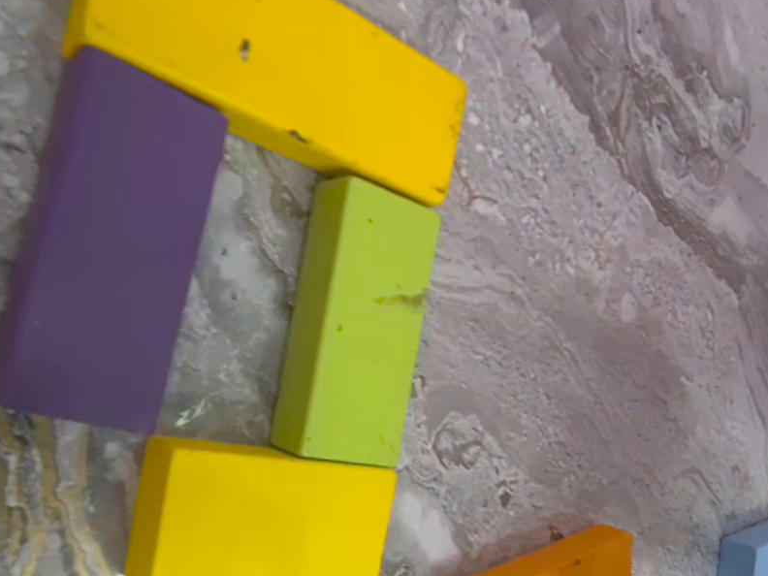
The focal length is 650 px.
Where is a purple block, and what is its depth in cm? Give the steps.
Location: (133, 138)
Edge pixels: (67, 418), (150, 76)
Size in pixels = sqrt((150 - 67)^2 + (418 - 76)^2) = 352 px
Physical size ≈ 5.9 cm
Distance = focal length * physical size / size in pixels = 650 * 5.9 / 352 = 10.9 cm
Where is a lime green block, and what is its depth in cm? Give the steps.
Location: (352, 348)
Edge pixels: (293, 310), (421, 333)
Size in pixels = sqrt((421 - 293)^2 + (333 - 310)^2) = 130 px
Physical size ≈ 3.2 cm
Distance = focal length * physical size / size in pixels = 650 * 3.2 / 130 = 16.0 cm
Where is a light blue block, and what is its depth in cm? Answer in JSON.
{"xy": [766, 550], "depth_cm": 29.3}
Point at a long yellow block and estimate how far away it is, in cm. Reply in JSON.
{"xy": [184, 1], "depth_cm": 12.0}
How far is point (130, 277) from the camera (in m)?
0.120
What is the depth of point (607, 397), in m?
0.237
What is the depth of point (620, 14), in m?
0.218
